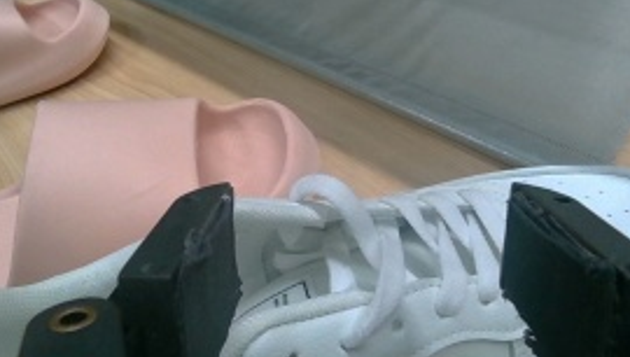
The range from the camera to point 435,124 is 30.5 centimeters.
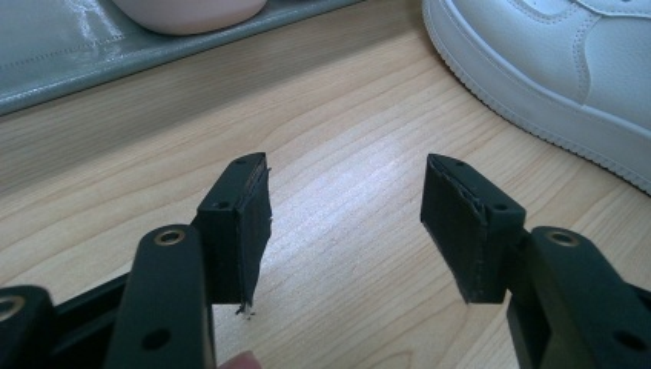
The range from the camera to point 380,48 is 23.4 centimeters.
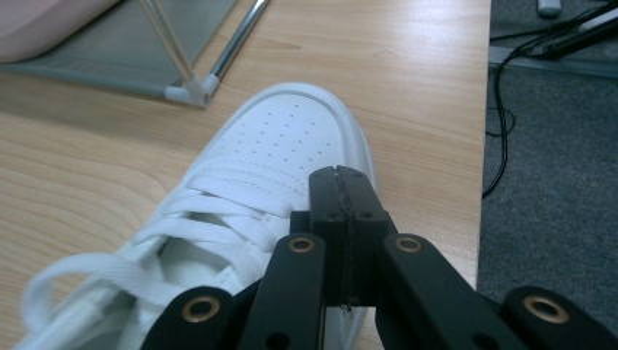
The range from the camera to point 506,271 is 75.7 centimeters.
